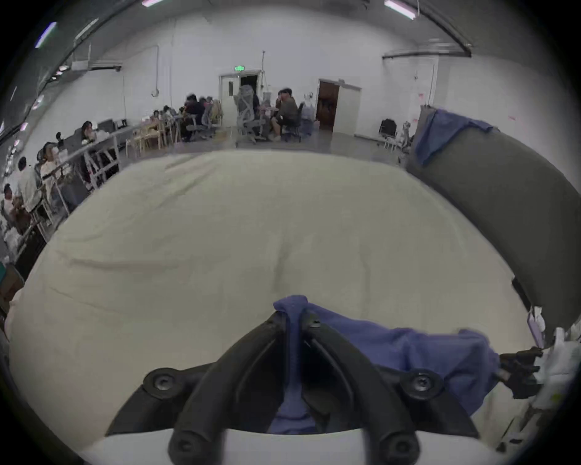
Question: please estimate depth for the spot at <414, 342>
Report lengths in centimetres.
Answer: 14.5

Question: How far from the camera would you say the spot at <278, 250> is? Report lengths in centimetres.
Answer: 36.3

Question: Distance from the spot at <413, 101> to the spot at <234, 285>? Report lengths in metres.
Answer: 9.017

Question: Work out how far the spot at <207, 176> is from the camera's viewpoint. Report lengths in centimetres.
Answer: 63.9

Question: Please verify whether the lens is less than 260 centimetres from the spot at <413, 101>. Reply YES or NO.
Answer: NO

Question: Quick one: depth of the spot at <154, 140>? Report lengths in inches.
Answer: 133.0

